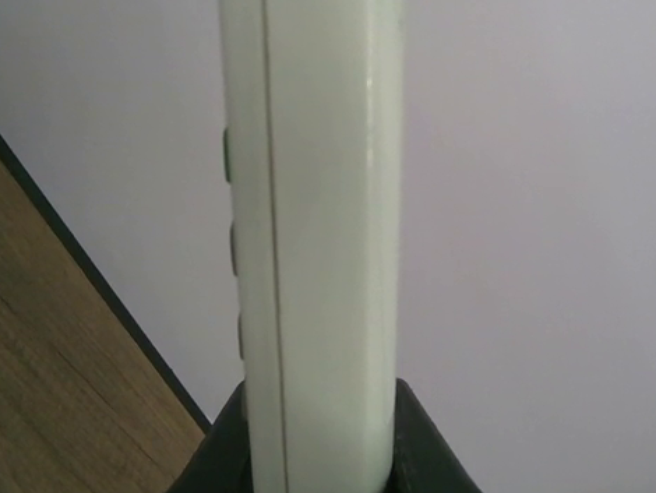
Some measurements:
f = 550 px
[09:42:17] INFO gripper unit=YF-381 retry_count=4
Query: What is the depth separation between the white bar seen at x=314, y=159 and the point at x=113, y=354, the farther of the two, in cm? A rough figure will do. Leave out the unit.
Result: 39
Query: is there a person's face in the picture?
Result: no, there isn't
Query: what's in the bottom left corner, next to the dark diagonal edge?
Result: a brown wood-grain surface
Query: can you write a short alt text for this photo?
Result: a pale, glossy object with a seam down its side is held up close to the camera against a plain light surface.
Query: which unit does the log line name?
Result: YF-381
